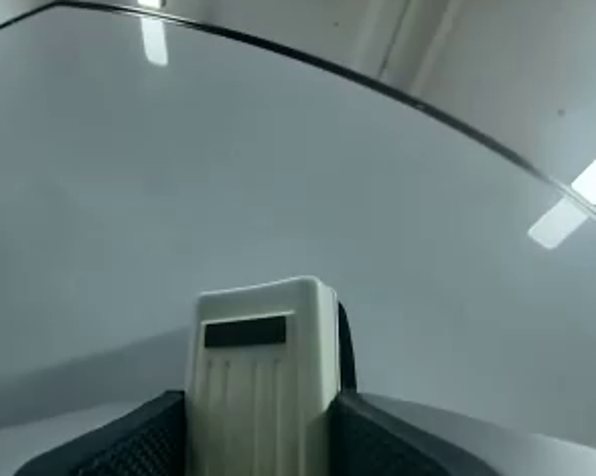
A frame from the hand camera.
| nearest to cam (point column 278, row 244|the eraser at column 262, row 430) | eraser at column 262, row 430 |
| direct distance point column 209, row 258–the eraser at column 262, row 430 (millimetres) | 92 |
| deeper of point column 465, row 314 and point column 378, row 69 | point column 378, row 69 |
| measured depth of point column 209, row 258 (millimetres) | 154 |
| camera range to point column 296, row 15 (millimetres) | 1706 |
